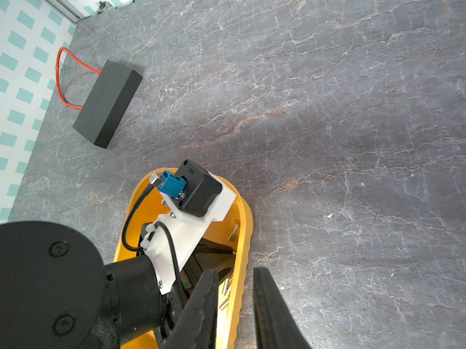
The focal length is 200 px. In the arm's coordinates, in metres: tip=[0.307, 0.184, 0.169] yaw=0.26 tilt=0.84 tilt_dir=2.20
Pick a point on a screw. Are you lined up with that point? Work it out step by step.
Screw: at (63, 325)
Spot straight below the gripper: (288, 258)
Offset right in the image ~ -0.062 m
Offset up in the image ~ -0.012 m
Image right, in the arm's axes = (cos(yaw), sin(yaw)) = (cos(0.26), sin(0.26)) = (0.966, 0.257)
Image up, in the arm's axes = (-sin(yaw), cos(yaw)) = (-0.257, 0.966)
Move = offset right * image right + offset up * image up = -0.062 * (0.966, 0.257) + (-0.012) * (-0.257, 0.966) = (-0.057, -0.028) m
Goal = tip + move = (0.307, 0.184) + (-0.057, -0.028) = (0.250, 0.156) m
Length of the move = sqrt((-0.057)**2 + (-0.028)**2) = 0.064 m
Lined up (within 0.02 m)? 0.064 >= 0.02, so no
